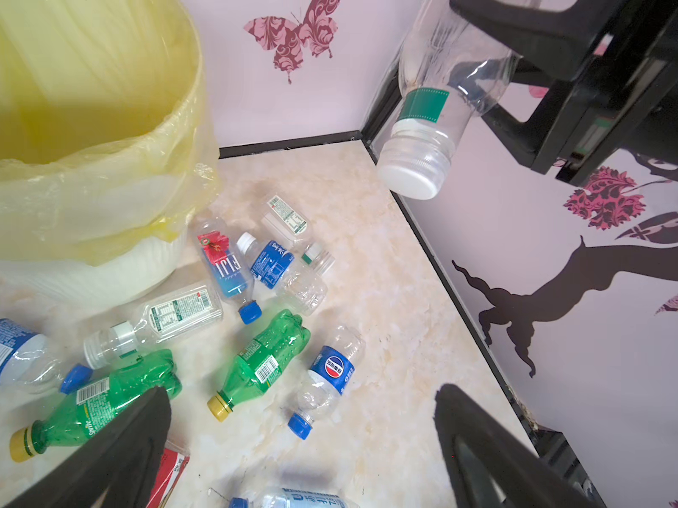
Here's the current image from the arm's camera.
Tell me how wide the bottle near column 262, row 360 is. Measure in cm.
~5.8 centimetres
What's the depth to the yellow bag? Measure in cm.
~33.5 centimetres
